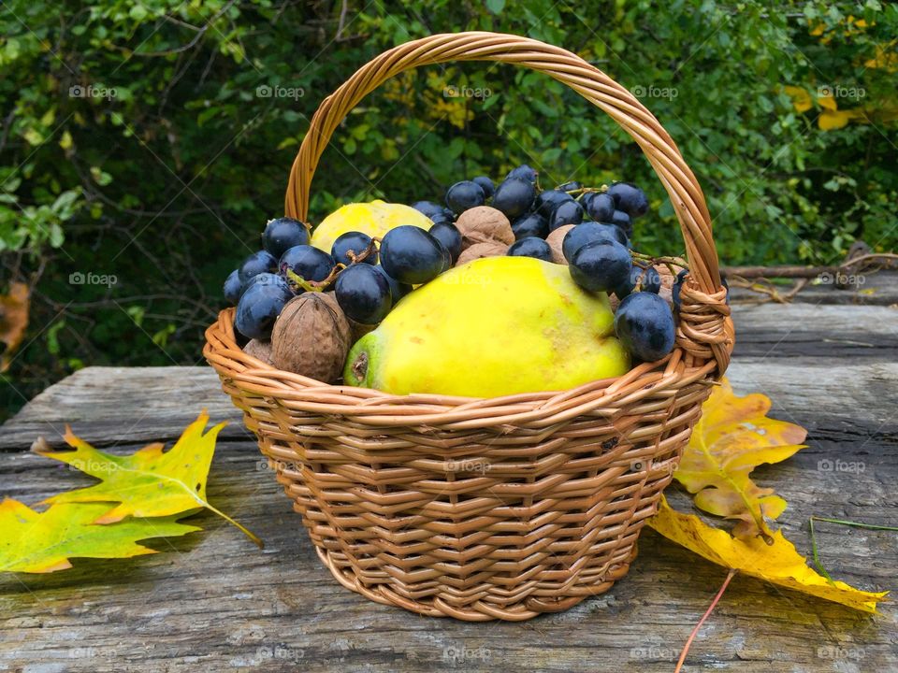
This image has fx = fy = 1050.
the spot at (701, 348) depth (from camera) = 445 mm
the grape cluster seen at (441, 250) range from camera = 474 mm
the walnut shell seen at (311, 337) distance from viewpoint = 456 mm
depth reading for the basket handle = 456 mm
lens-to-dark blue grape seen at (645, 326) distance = 430 mm
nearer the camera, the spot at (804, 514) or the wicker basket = the wicker basket
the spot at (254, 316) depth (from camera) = 481 mm
